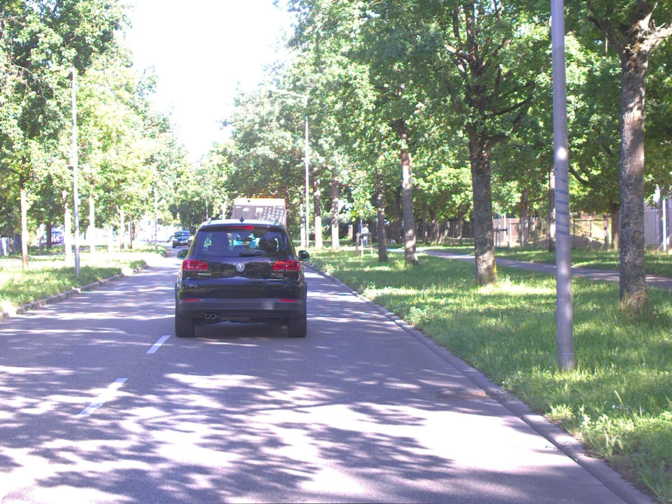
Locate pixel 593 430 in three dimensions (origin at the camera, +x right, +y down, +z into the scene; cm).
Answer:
(181, 125, 1016)

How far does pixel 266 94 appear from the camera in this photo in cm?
7944

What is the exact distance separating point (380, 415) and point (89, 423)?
7.81 feet

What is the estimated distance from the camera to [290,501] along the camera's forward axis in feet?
27.0

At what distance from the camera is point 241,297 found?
19.0 meters

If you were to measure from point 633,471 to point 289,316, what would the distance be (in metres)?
10.6

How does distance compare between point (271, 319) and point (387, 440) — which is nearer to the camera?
point (387, 440)

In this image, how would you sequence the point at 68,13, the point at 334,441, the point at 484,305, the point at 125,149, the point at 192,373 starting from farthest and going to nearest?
the point at 125,149 > the point at 68,13 > the point at 484,305 > the point at 192,373 > the point at 334,441

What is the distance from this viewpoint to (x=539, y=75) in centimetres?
2917

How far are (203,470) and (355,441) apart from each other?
4.99ft

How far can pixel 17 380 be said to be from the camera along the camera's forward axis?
594 inches

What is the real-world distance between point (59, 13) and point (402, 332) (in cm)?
1857

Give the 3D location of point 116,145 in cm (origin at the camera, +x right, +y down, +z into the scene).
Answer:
(-936, -451, 6132)

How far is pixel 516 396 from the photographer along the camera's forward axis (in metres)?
13.1

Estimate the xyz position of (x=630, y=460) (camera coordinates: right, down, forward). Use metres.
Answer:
(1.87, 1.32, 9.19)

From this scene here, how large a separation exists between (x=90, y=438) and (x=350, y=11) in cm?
1953

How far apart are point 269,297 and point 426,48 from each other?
10.1 metres

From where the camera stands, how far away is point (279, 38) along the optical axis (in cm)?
7769

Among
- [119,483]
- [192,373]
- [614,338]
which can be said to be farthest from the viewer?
[614,338]

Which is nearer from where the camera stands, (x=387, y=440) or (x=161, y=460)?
(x=161, y=460)

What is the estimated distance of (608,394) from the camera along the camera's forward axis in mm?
11641

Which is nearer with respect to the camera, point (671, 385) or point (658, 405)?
point (658, 405)

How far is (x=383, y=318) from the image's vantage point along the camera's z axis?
81.6 ft
